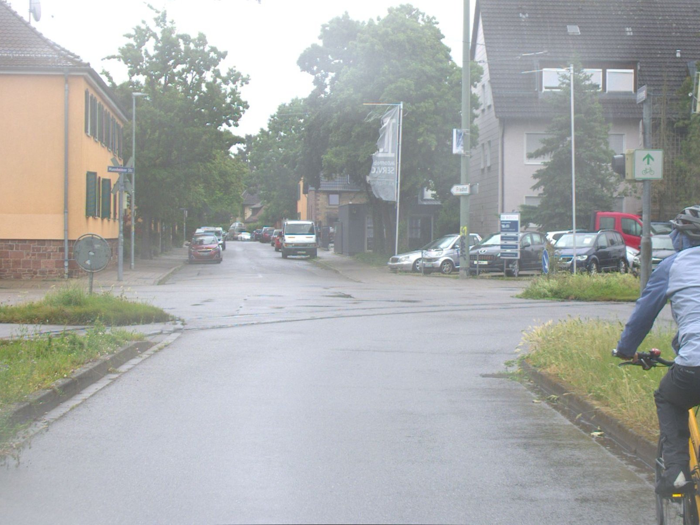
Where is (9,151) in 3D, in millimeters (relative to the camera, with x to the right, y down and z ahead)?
(-10907, -3527, 47841)

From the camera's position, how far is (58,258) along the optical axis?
158ft

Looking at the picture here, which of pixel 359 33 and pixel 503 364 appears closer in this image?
pixel 503 364

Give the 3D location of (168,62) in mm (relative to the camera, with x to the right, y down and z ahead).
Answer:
(-9014, -9847, 74333)

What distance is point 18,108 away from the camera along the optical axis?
157ft

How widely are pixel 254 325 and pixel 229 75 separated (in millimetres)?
52659

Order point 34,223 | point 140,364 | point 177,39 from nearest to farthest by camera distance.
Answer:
point 140,364, point 34,223, point 177,39

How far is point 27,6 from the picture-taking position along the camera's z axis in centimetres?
4958

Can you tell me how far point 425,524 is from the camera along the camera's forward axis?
26.4ft

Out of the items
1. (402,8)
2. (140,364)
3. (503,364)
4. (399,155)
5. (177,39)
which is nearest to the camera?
(140,364)

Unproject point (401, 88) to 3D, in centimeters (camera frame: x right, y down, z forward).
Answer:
(222, -742, 6420)

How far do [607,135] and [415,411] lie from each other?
52493 millimetres

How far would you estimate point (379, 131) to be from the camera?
6602cm

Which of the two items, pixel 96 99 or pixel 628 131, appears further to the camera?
pixel 628 131

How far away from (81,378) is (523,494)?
232 inches

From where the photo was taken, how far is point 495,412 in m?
13.5

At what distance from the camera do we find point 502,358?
19.8m

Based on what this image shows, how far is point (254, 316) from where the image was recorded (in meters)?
26.8

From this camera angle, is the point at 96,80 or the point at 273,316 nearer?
the point at 273,316

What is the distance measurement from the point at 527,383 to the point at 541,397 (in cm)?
135

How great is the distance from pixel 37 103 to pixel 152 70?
90.8 ft

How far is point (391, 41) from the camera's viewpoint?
6560cm

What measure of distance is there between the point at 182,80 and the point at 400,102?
14880mm
